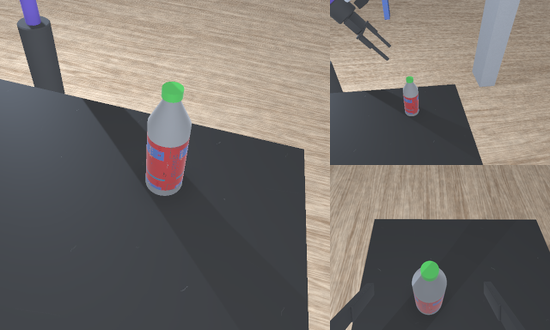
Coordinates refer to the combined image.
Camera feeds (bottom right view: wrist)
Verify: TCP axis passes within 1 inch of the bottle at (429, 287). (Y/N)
N

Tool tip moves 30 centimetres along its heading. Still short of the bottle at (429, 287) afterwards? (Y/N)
N

